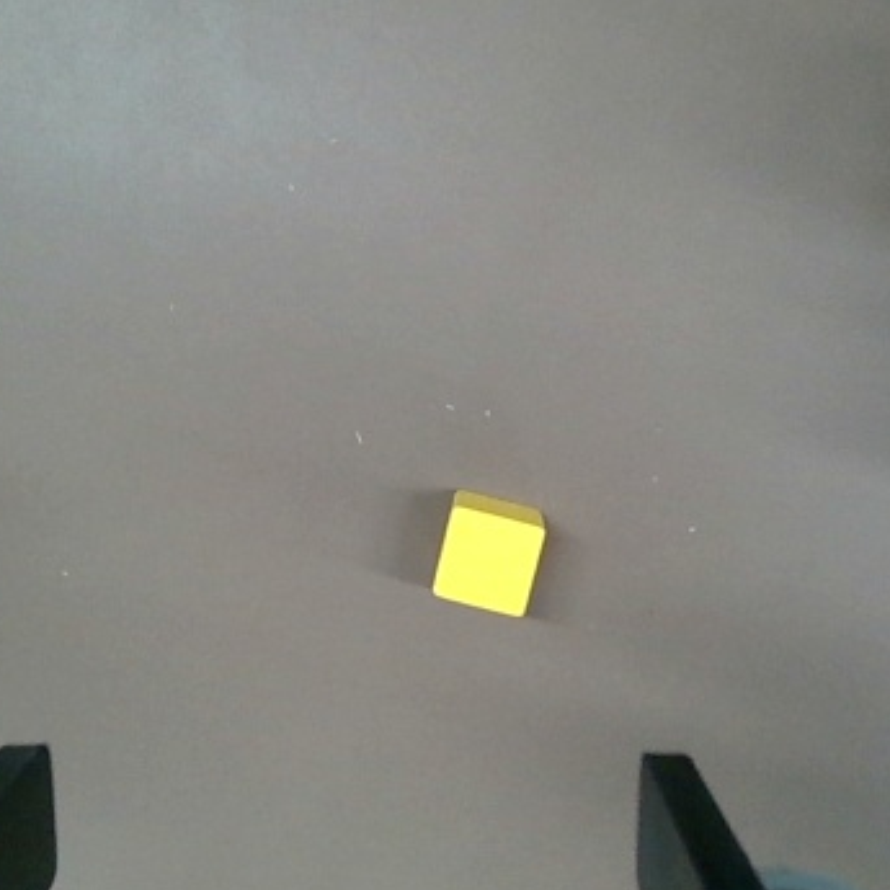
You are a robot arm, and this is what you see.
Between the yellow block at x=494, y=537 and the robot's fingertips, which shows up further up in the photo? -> the yellow block at x=494, y=537
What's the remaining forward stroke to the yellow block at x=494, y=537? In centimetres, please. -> 35.7 centimetres
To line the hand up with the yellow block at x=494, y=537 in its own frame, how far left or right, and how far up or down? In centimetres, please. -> right by 5.2 centimetres, then down by 4.7 centimetres
